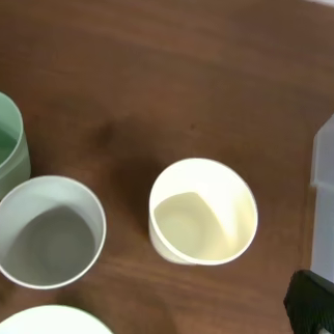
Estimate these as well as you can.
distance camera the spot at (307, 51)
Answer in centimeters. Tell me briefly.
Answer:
Looking through the camera, the spot at (307, 51) is about 44.0 cm away.
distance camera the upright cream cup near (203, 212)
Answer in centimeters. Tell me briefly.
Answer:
Looking through the camera, the upright cream cup near (203, 212) is about 31.9 cm away.
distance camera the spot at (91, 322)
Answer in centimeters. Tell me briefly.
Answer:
Looking through the camera, the spot at (91, 322) is about 24.0 cm away.
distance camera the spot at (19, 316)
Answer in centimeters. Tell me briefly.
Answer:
Looking through the camera, the spot at (19, 316) is about 23.3 cm away.
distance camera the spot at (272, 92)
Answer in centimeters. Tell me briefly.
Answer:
Looking through the camera, the spot at (272, 92) is about 40.6 cm away.
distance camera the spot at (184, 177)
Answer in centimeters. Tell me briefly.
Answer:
Looking through the camera, the spot at (184, 177) is about 27.3 cm away.
